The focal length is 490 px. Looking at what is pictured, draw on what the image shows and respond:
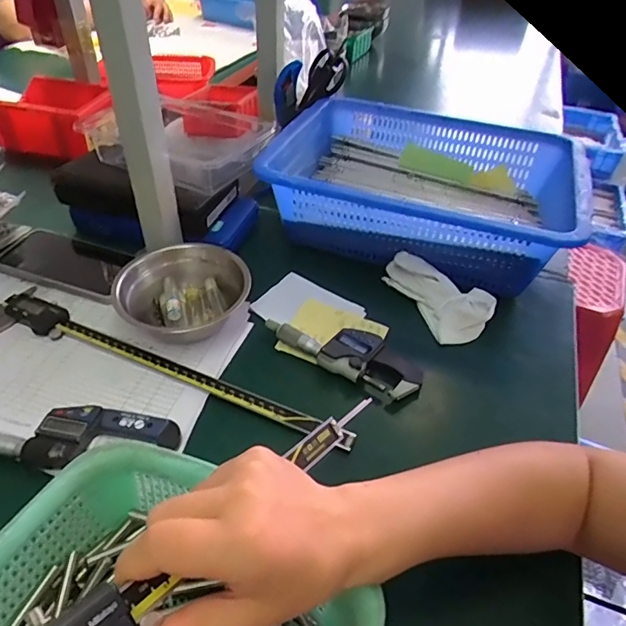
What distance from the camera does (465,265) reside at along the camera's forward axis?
529 mm

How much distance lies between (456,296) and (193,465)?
321mm

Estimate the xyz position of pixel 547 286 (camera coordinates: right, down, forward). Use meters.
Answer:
(0.264, -0.030, 0.556)

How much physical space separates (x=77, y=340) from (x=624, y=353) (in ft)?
5.23

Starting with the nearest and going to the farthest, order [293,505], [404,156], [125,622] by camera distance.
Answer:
1. [125,622]
2. [293,505]
3. [404,156]

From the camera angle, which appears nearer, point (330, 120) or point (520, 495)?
point (520, 495)

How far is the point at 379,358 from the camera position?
462mm

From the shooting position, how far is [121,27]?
15.10 inches

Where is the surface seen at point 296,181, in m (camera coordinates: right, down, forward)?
(-0.017, -0.135, 0.508)

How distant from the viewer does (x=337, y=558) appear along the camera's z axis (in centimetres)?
24.1

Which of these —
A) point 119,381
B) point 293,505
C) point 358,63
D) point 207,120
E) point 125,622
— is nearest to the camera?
point 125,622

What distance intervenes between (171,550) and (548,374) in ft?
1.28

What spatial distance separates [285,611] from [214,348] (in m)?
0.29

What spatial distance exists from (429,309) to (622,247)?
4.342 feet

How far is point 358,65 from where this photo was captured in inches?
43.41

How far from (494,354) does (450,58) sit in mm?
1664

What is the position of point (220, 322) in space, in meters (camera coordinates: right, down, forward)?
(-0.094, 0.010, 0.498)

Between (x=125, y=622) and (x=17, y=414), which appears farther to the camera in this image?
(x=17, y=414)

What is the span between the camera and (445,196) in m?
0.62

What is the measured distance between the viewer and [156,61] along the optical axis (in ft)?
3.46

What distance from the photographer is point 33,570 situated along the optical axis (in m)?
0.30

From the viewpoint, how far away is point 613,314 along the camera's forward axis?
37.59 inches

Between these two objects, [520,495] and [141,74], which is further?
[141,74]
